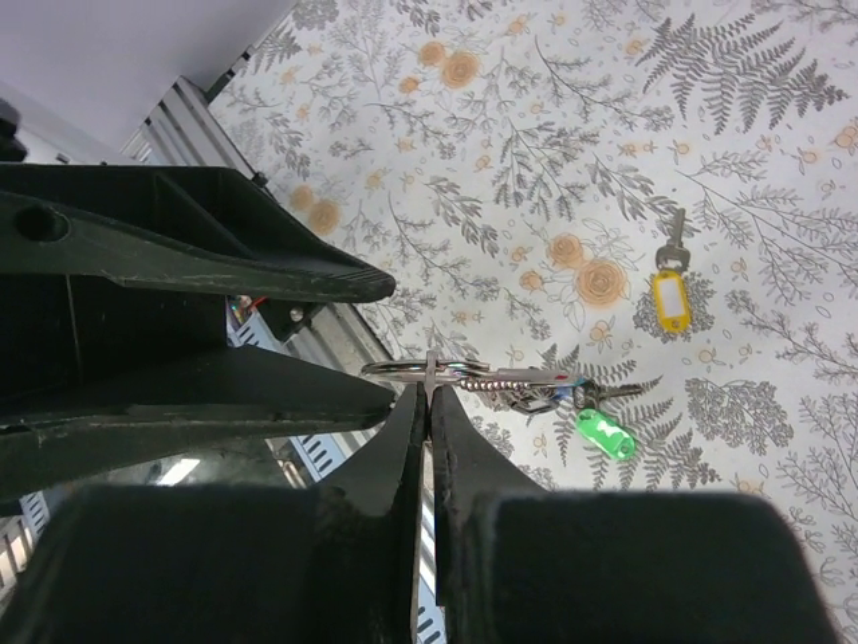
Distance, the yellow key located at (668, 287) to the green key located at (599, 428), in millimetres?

122 millimeters

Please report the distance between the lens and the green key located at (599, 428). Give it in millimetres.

408 millimeters

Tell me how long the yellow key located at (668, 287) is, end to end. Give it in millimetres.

50 millimeters

